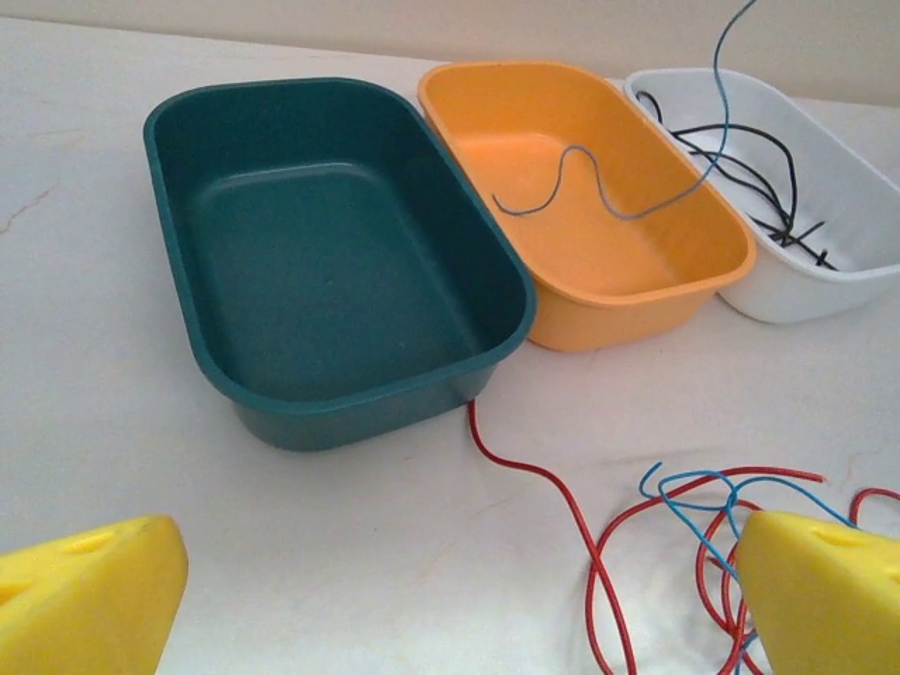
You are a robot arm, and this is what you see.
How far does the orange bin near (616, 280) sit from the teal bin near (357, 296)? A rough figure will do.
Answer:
about 7 inches
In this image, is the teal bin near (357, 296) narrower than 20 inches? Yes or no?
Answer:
yes
